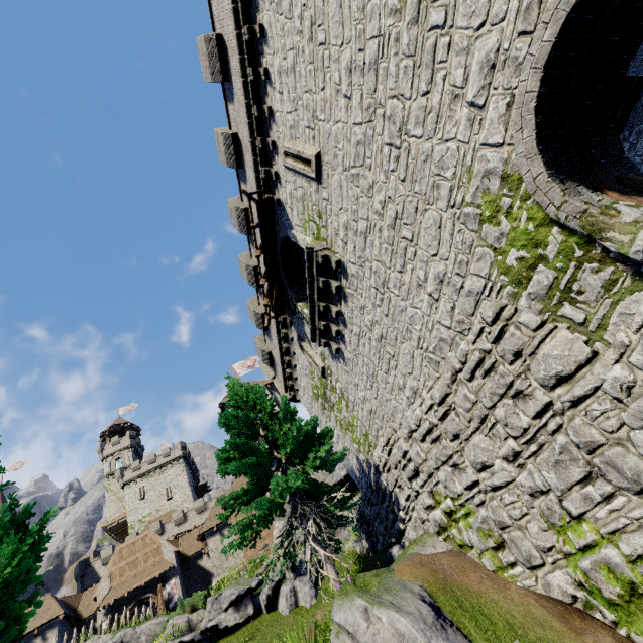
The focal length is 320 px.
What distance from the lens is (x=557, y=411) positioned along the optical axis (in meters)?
4.97

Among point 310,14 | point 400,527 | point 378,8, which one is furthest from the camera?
point 400,527

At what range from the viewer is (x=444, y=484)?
773 cm

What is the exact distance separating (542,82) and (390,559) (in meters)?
12.7

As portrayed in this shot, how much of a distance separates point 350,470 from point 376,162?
45.4 ft

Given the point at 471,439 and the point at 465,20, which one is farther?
the point at 471,439

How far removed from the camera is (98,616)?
26.6 m

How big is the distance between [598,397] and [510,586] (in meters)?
3.32

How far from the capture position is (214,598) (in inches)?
657

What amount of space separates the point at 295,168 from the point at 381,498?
11.9 metres

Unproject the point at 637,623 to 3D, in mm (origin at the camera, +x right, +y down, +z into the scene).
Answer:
(4177, 3995, 4275)

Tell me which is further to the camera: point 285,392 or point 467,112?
point 285,392

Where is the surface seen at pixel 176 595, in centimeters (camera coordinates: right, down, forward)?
(-1244, 2338, 2752)

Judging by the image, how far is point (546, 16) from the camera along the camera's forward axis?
3.82m

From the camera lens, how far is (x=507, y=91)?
4540 millimetres

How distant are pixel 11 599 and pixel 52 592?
107 m

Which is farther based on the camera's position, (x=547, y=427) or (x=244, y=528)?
(x=244, y=528)

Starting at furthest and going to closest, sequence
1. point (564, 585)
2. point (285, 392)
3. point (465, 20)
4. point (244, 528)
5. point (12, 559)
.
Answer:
point (285, 392) → point (244, 528) → point (564, 585) → point (465, 20) → point (12, 559)

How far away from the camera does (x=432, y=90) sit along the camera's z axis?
18.1 feet

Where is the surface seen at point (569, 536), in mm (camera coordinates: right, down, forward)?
(3870, 3357, 5041)

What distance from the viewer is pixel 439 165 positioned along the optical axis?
19.3ft

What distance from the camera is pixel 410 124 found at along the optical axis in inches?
242

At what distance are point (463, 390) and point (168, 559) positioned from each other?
35.2 meters
